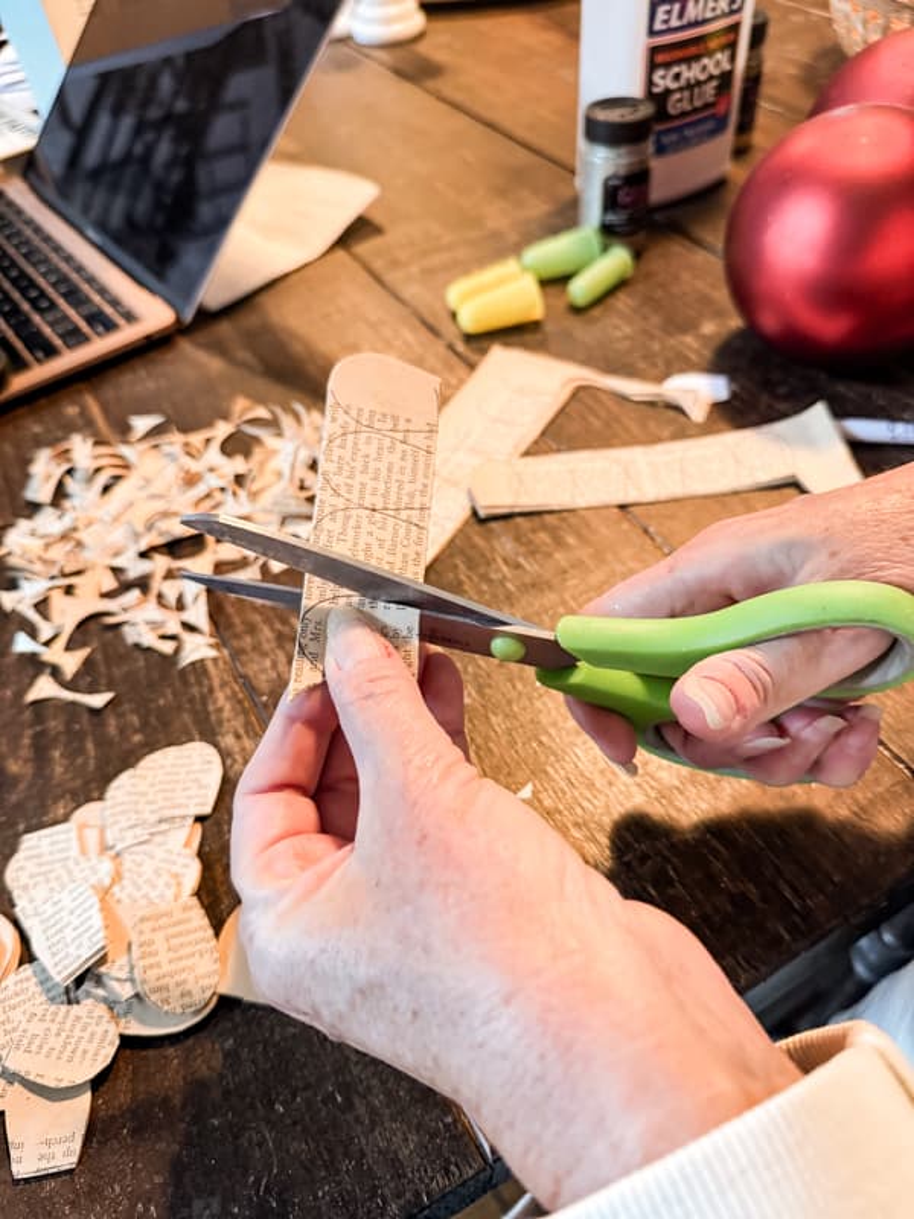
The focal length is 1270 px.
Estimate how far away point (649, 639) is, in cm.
32.7
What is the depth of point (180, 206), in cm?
53.5
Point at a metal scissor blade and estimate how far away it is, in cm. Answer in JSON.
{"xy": [428, 623], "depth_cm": 33.3}
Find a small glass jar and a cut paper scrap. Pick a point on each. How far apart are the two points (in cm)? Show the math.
Small glass jar: pixel (616, 168), depth ≈ 53.8 cm
Cut paper scrap: pixel (671, 470), depth ≈ 45.7 cm
Gap across the image ≈ 13.7 cm
Depth gap = 53.8 - 45.7 = 8.1 cm
Straight-line distance = sqrt(gap across the image^2 + depth gap^2) = sqrt(13.7^2 + 8.1^2) = 15.9 cm
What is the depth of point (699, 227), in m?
0.59
